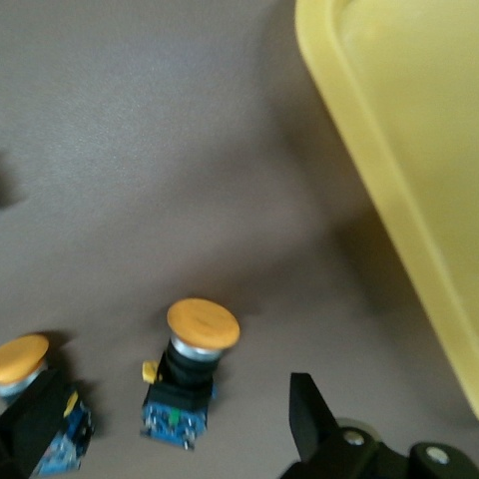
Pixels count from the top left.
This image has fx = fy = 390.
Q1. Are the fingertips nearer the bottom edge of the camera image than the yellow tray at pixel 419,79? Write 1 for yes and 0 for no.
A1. 1

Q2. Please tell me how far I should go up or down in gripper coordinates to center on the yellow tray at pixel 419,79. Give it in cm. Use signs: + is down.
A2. -13.3

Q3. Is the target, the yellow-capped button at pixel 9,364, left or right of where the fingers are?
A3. left

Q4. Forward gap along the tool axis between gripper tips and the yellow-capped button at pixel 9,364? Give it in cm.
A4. 4.1

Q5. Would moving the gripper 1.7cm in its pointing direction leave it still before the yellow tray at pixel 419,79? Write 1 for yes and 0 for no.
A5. 1

